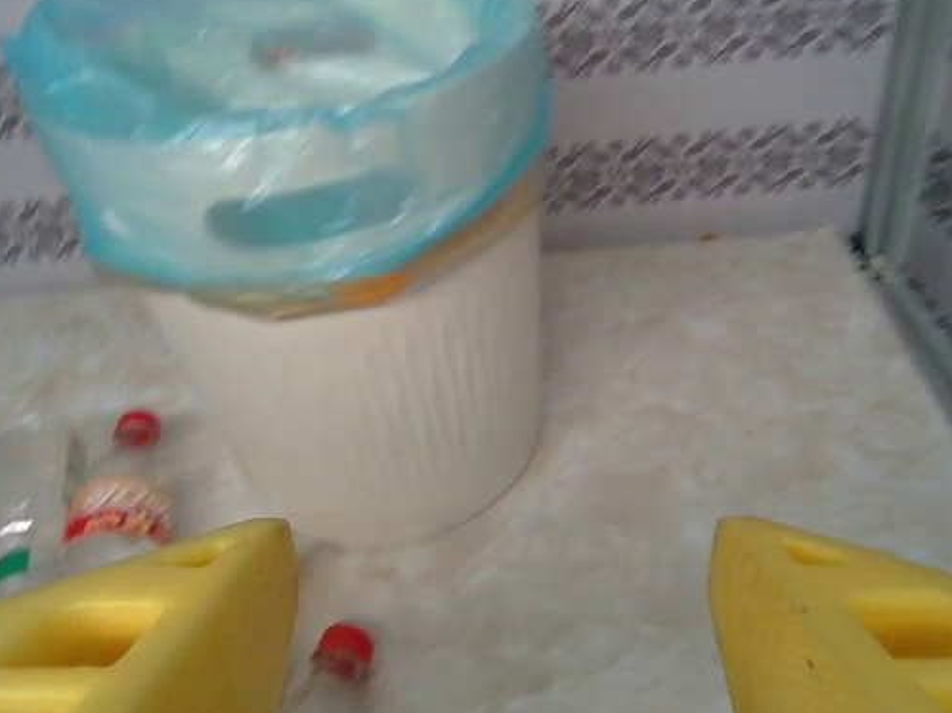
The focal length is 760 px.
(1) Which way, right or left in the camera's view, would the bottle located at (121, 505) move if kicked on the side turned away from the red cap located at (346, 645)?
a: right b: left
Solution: a
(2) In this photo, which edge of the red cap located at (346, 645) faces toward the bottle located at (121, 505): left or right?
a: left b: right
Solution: a
